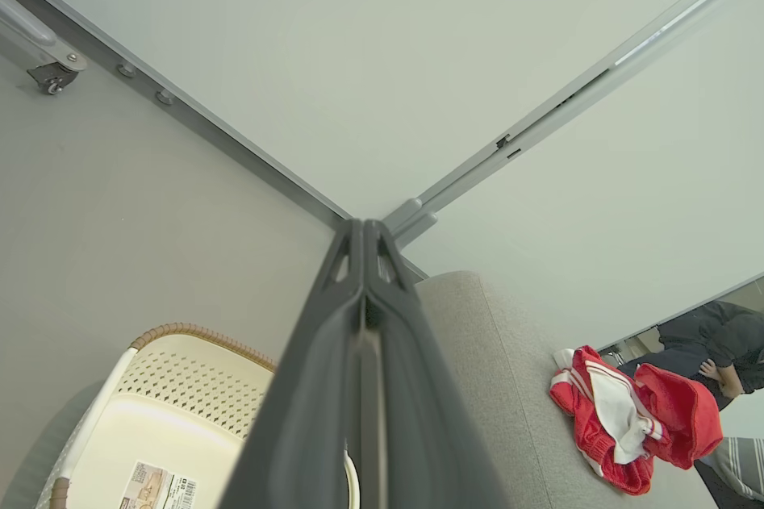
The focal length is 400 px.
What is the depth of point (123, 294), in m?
0.565
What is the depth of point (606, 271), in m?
1.169
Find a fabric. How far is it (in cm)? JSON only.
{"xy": [498, 343], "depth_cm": 59.8}
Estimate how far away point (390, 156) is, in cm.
91.9
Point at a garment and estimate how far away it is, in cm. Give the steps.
Location: (649, 418)
Opposite edges: (575, 439), (683, 378)
Size in the image = √((683 - 575)² + (439 - 378)²) = 124 px
Real size ≈ 16.5 cm
Depth = focal length · real size / size in the image = 400 · 16.5 / 124 = 53.2 cm
